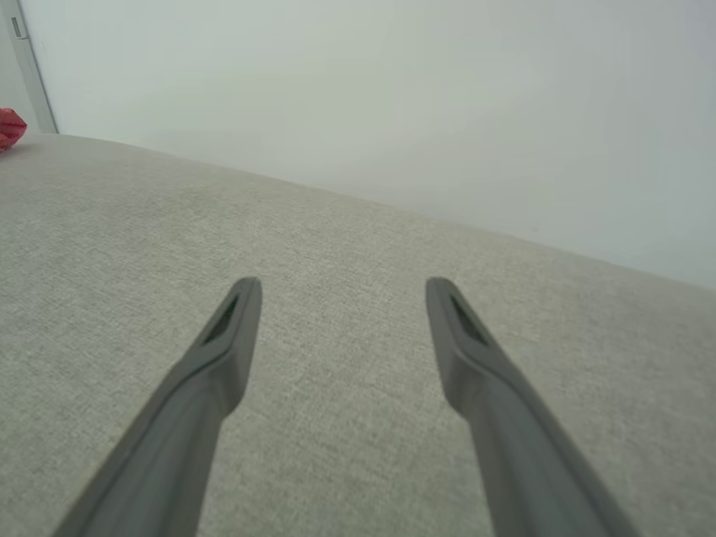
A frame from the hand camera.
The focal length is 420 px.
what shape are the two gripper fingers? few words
long, tapering to blunt tips

In this image, is point [339, 304] over 280 mm away from the camera? Yes or no?
No

I want the depth gap: how far behind point [56, 335] is the wall at [390, 68]?
299 mm behind.

Guess how far point [399, 34] is from the lens.
Around 455 mm.

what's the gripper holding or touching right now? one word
nothing

How far apart are point [56, 335] and the wall at [390, 68] in real space, point to point?
roughly 434 mm

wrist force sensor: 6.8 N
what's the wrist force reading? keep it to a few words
6.8 N

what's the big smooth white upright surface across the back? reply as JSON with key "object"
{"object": "wall"}

